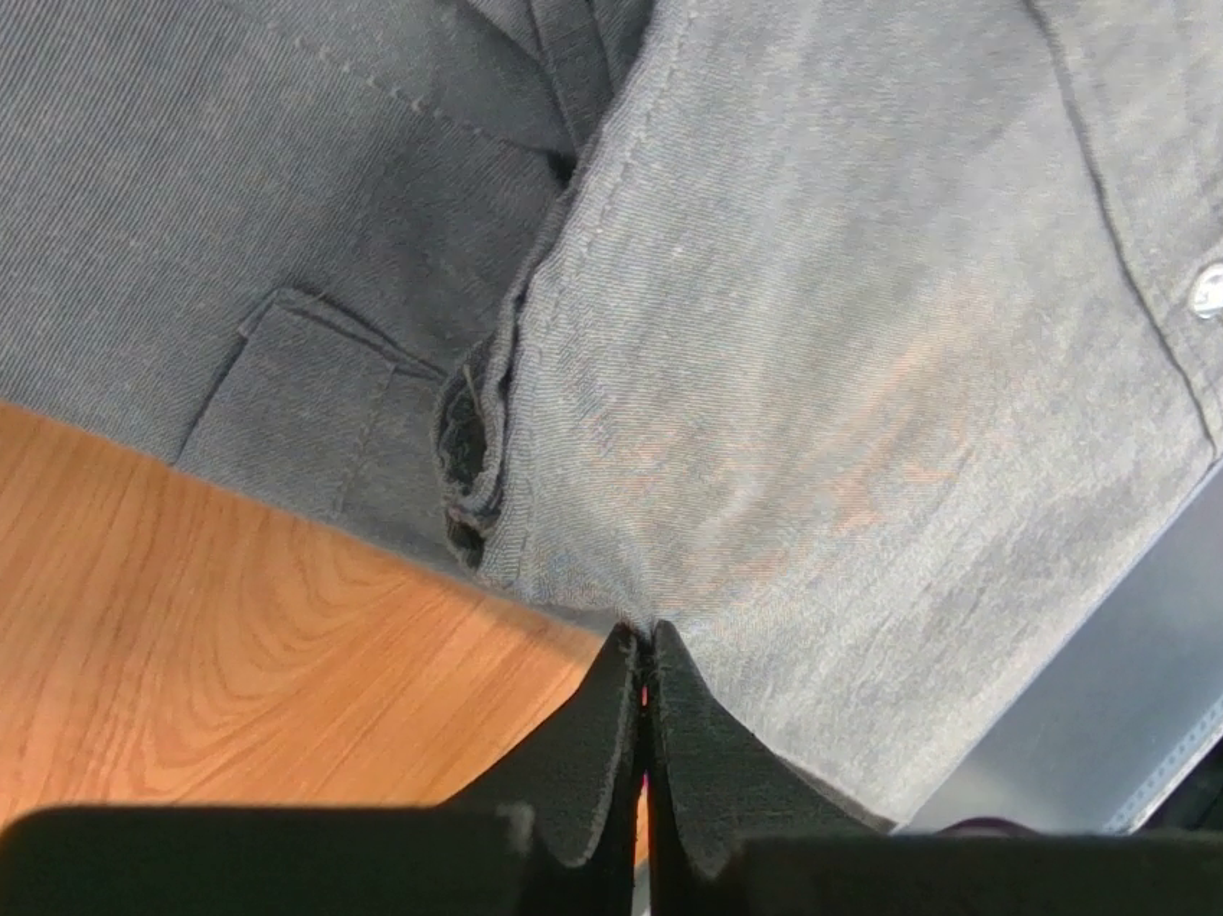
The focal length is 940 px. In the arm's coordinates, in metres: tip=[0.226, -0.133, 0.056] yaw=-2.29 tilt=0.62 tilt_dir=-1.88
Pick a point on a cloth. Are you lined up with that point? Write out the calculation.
Cloth: at (841, 326)
Spot straight below the gripper: (500, 488)
Offset right in the picture ≈ 0.064 m
Offset up in the picture ≈ 0.028 m
Picture right, in the arm's axes = (cos(yaw), sin(yaw)) = (cos(-2.29), sin(-2.29)) = (-0.659, -0.752)
Picture up, in the arm's axes = (-sin(yaw), cos(yaw)) = (0.752, -0.659)
Move = offset right × picture right + offset up × picture up = 0.064 × (-0.659, -0.752) + 0.028 × (0.752, -0.659) = (-0.021, -0.067) m
Goal = tip + move = (0.226, -0.133) + (-0.021, -0.067) = (0.205, -0.200) m
Length of the move = √((-0.021)² + (-0.067)²) = 0.070 m
Lined up (within 0.02 m)? 0.070 ≥ 0.02, so no
